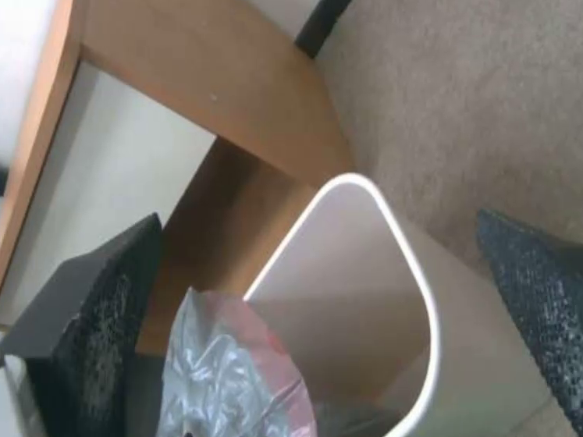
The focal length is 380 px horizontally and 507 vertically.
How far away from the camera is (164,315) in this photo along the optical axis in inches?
28.26

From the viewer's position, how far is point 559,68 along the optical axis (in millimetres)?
456

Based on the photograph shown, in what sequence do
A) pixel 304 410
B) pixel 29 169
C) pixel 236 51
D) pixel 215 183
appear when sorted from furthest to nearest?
1. pixel 215 183
2. pixel 236 51
3. pixel 29 169
4. pixel 304 410

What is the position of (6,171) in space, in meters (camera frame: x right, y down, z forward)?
(-0.582, -0.072, 0.754)

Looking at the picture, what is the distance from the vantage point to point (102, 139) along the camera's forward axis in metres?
0.396

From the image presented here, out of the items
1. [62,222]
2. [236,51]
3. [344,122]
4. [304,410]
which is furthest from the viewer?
[344,122]

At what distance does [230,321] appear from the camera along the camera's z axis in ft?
1.134

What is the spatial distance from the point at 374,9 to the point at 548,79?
32.5cm

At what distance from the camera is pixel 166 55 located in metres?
0.419

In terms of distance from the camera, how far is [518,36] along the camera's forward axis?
1.637 feet

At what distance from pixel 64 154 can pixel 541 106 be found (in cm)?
55.4

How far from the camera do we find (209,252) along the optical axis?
2.659ft

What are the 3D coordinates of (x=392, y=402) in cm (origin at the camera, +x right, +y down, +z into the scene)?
(15.0, 20.4, 56.3)

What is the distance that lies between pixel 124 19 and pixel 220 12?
213 mm

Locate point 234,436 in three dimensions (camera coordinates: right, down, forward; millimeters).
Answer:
(-46, 132, 303)

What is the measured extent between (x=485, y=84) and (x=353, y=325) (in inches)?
12.28

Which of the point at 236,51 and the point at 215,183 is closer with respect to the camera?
the point at 236,51

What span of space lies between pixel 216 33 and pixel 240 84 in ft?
0.259

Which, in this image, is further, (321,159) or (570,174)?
(321,159)

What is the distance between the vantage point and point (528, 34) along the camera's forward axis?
490 mm

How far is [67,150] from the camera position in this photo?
1.281 ft

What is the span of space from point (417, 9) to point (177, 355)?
54.3cm

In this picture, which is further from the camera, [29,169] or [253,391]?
[29,169]
